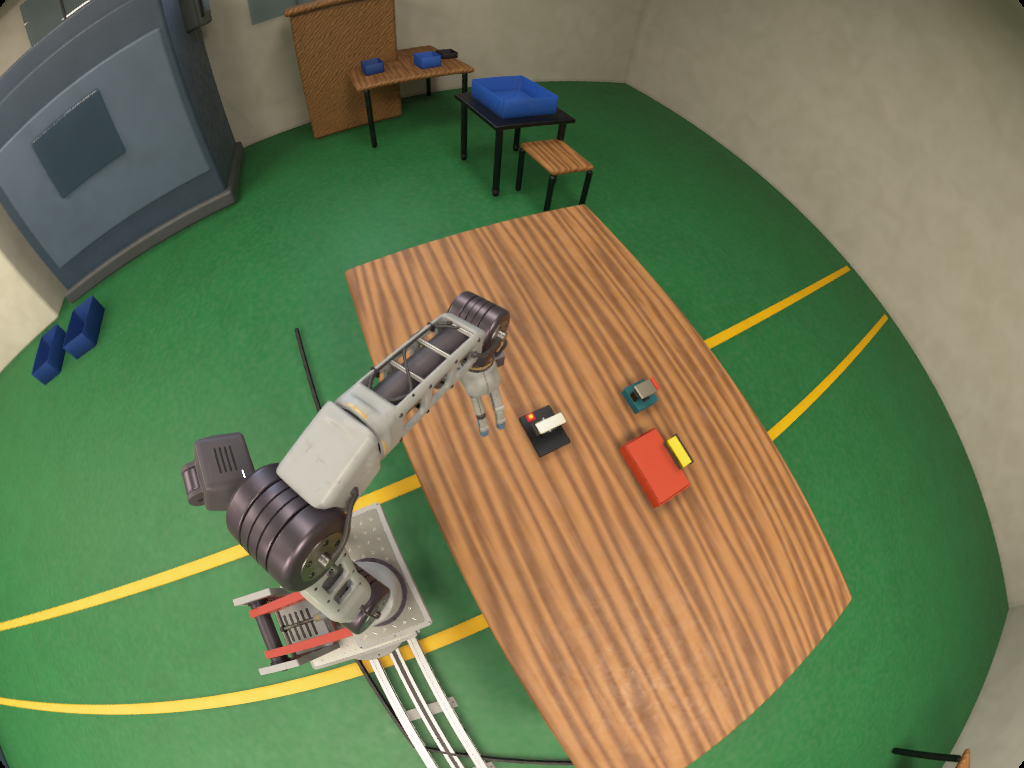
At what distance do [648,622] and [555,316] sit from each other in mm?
1082

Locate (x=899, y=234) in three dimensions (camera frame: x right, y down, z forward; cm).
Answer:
(438.2, -169.1, 248.7)

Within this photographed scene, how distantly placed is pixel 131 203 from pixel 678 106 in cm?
725.1

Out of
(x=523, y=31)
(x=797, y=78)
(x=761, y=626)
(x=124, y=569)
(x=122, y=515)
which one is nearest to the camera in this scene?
(x=761, y=626)

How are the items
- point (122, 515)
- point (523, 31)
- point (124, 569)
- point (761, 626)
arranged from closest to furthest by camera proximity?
point (761, 626) < point (124, 569) < point (122, 515) < point (523, 31)

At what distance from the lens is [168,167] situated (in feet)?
6.859

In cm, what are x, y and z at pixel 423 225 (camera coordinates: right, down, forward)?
(-67.9, -121.6, 271.8)

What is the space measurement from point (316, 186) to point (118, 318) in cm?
231.0

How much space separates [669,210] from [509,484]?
3158mm

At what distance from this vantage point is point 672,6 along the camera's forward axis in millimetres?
3396

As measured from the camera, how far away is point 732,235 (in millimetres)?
3078

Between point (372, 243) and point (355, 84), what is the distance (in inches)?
74.26

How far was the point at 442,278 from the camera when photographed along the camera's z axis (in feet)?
4.729

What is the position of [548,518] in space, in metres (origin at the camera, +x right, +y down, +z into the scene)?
(0.105, 0.386, 1.051)

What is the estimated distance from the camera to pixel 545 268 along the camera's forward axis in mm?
1508

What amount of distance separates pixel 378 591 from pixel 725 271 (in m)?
3.277

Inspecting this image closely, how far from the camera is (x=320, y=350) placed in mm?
2138

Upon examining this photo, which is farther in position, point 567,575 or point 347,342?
point 347,342

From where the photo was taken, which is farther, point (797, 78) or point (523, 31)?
point (523, 31)

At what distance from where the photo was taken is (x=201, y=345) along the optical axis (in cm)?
208.3

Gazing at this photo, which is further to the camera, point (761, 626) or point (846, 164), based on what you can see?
point (846, 164)

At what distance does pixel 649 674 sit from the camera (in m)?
0.836

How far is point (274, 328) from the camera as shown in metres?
2.189
